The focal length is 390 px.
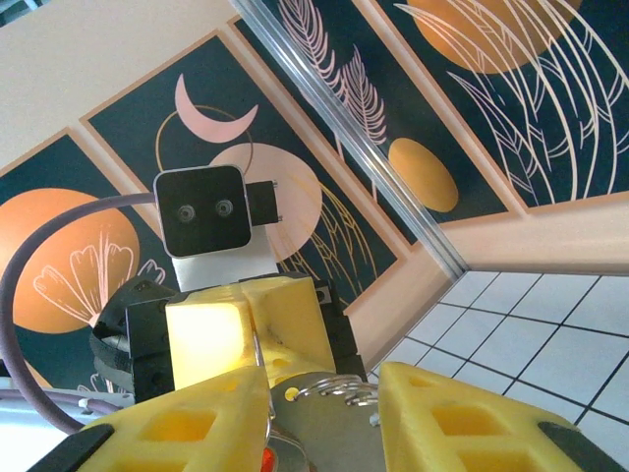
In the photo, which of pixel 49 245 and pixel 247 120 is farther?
pixel 247 120

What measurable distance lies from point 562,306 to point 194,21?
2.747 ft

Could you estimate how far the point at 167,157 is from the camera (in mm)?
757

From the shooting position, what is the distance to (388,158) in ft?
2.708

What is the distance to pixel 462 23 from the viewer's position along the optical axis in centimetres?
47.8

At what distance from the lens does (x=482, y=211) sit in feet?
2.305

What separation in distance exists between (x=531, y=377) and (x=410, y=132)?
0.442 meters

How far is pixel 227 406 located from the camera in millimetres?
70

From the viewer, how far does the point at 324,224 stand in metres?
0.829

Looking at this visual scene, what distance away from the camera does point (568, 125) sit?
1.510 ft

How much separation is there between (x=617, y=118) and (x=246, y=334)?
1.600ft

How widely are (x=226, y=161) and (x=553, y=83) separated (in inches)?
22.41

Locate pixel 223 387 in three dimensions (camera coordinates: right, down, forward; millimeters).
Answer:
(-18, 30, 78)

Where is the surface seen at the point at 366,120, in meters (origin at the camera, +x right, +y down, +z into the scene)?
(0.106, -0.244, 0.792)

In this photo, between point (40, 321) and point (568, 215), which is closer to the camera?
point (568, 215)

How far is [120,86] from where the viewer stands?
740 millimetres

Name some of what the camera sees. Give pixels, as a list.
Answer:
- keyring (339, 386)

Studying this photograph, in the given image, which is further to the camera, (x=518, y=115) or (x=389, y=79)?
(x=389, y=79)
